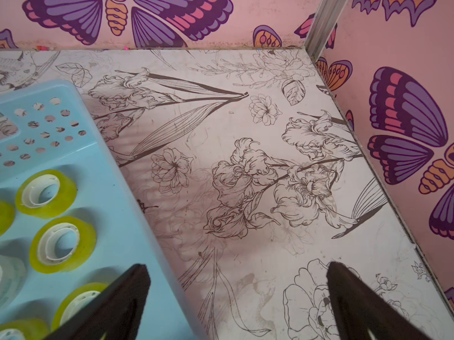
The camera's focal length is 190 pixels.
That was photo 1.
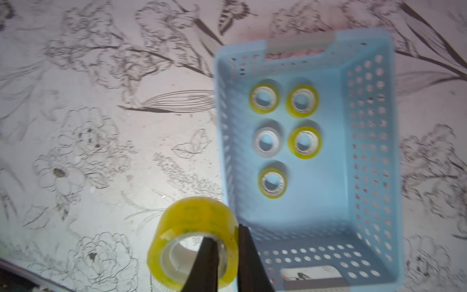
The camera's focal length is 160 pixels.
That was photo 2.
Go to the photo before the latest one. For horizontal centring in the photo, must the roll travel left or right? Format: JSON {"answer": "right"}
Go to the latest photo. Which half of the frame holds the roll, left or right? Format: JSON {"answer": "right"}
